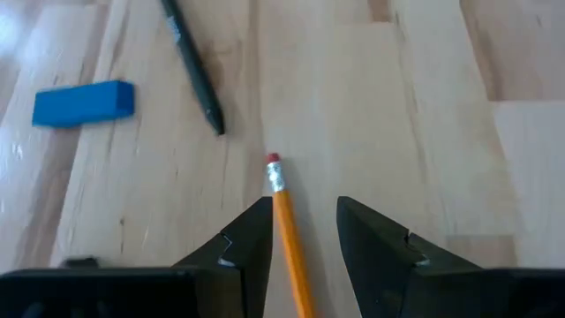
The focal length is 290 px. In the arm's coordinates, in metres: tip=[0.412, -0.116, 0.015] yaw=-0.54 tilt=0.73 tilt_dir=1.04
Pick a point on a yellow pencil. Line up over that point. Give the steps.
Yellow pencil: at (284, 212)
Where the gripper would land: (305, 226)
Offset right in the picture ≈ -0.010 m
Offset up in the picture ≈ 0.005 m
Picture right, in the arm's axes = (cos(yaw), sin(yaw)) = (cos(-0.54), sin(-0.54)) = (0.858, -0.514)
Picture up, in the arm's axes = (-sin(yaw), cos(yaw)) = (0.514, 0.858)
Move = offset right · picture right + offset up · picture up = -0.010 · (0.858, -0.514) + 0.005 · (0.514, 0.858) = (-0.006, 0.009) m
Target = tip + move = (0.412, -0.116) + (-0.006, 0.009) = (0.406, -0.107) m
Length of the move = √((-0.006)² + 0.009²) = 0.011 m
Lined up before moving (within 0.02 m)? 0.011 < 0.02, so yes
